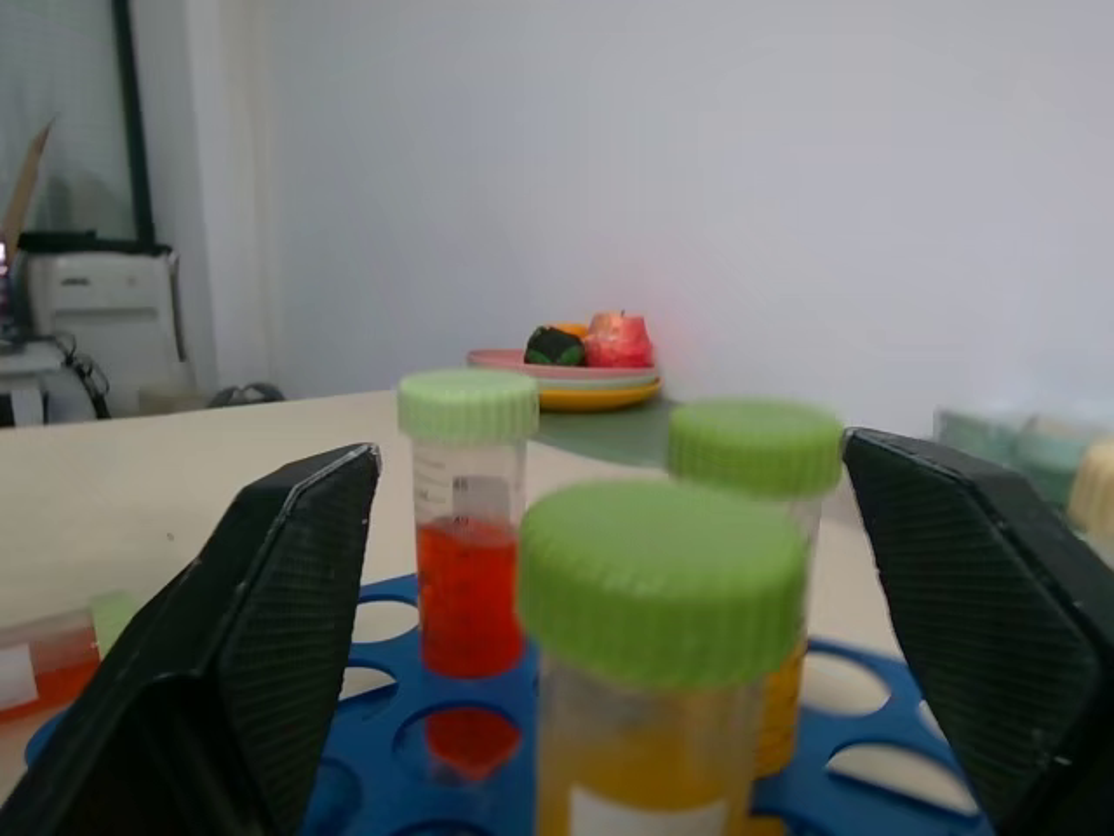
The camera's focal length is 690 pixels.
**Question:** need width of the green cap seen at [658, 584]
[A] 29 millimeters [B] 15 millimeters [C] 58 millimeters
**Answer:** [A] 29 millimeters

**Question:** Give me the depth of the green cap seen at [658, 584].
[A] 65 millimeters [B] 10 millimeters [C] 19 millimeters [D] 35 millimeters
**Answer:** [A] 65 millimeters

